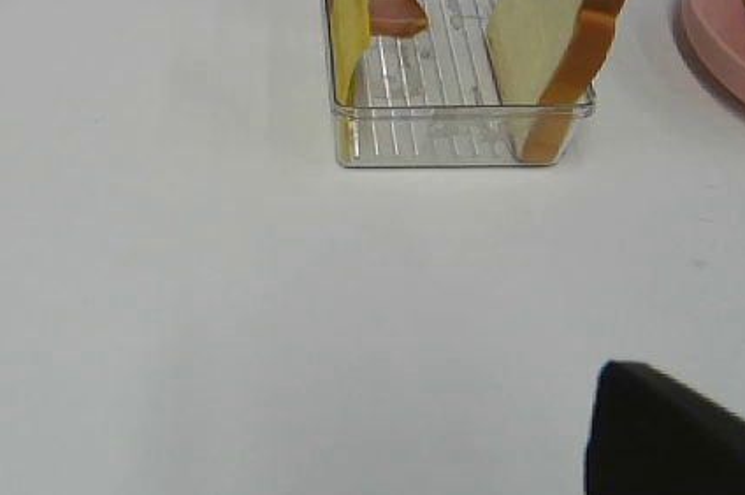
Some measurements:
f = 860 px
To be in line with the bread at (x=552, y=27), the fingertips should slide 15.9 centimetres right.
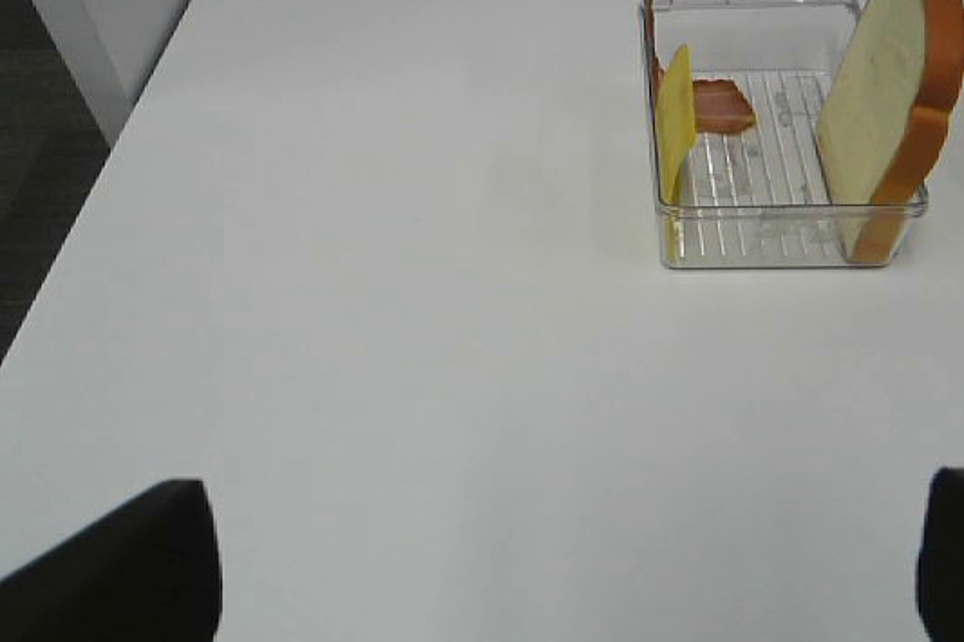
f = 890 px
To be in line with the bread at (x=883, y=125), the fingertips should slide 15.9 centimetres right.
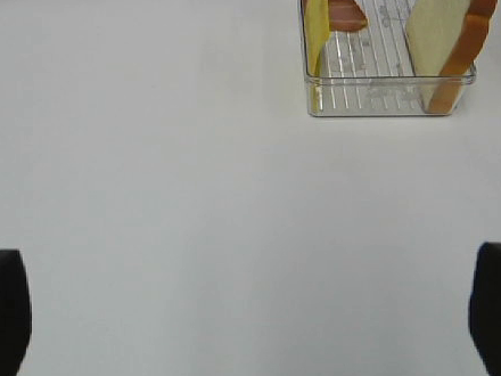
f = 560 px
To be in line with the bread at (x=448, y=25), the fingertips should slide 15.9 centimetres right.
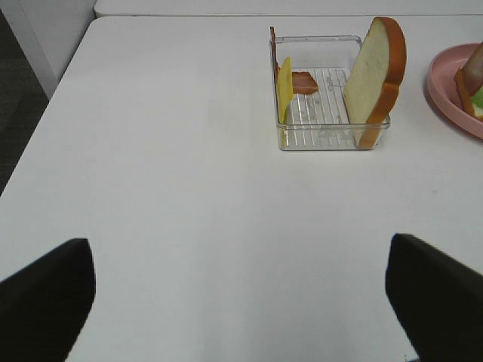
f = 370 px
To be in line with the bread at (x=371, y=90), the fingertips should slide 15.9 centimetres right.
